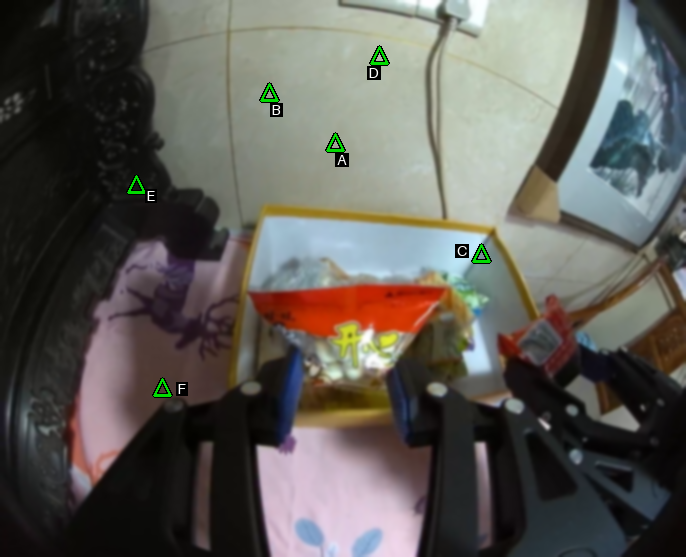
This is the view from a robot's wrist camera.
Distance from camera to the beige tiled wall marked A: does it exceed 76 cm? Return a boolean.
false
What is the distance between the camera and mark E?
About 26.1 cm from the camera.
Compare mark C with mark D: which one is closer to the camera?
Going with mark D.
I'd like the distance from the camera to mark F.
That's 24.8 cm.
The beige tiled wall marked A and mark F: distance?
My estimate is 38.9 cm.
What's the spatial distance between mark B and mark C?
The distance is about 37.3 cm.
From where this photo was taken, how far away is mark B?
Somewhere near 26.3 cm.
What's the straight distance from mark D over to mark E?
I'd say 34.9 cm.
